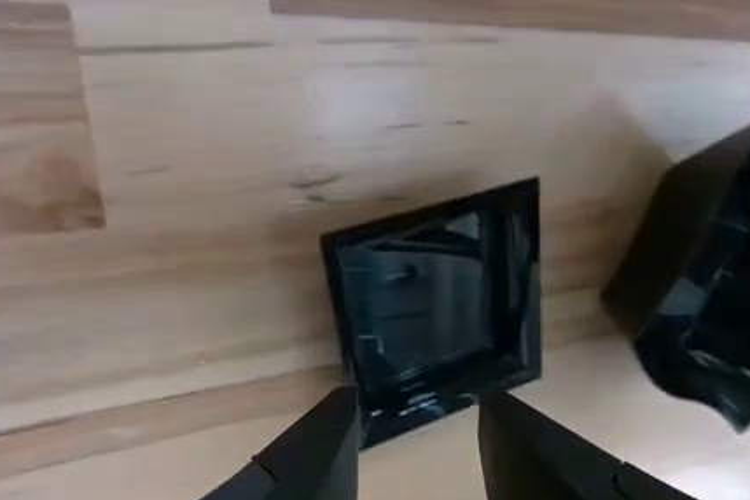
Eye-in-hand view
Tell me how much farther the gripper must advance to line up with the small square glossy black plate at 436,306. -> Looks like 52 mm.
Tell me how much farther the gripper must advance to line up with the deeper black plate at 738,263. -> Looks like 106 mm.
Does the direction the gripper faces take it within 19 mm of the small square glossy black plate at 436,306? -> yes
